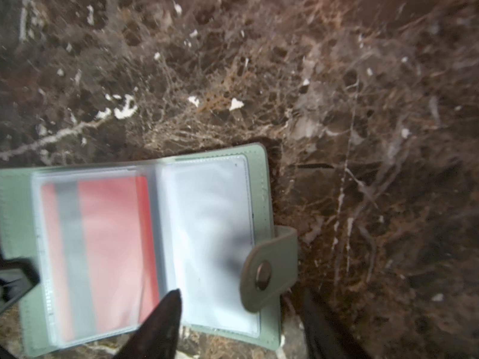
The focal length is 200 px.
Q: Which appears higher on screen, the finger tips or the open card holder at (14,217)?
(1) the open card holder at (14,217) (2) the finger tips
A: 1
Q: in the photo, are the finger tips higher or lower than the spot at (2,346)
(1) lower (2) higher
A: 2
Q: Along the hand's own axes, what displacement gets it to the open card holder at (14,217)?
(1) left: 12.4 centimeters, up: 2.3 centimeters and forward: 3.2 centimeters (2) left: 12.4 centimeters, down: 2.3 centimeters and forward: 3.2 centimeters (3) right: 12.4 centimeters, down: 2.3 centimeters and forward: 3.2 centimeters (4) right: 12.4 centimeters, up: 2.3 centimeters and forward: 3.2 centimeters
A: 1
